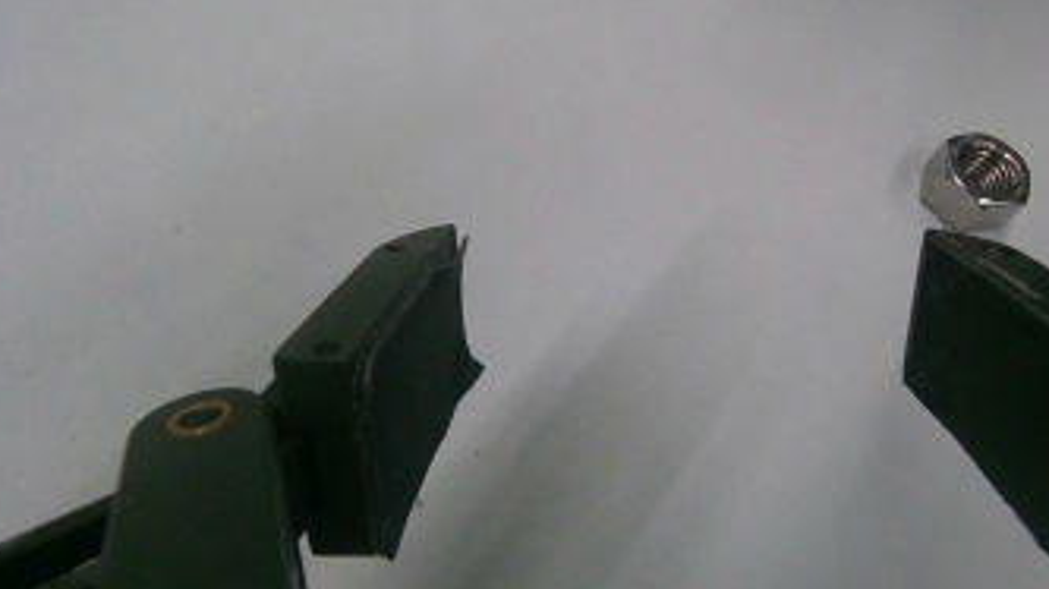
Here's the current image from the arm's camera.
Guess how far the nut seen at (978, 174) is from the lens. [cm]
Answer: 16.0cm
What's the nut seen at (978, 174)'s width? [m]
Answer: 0.023m
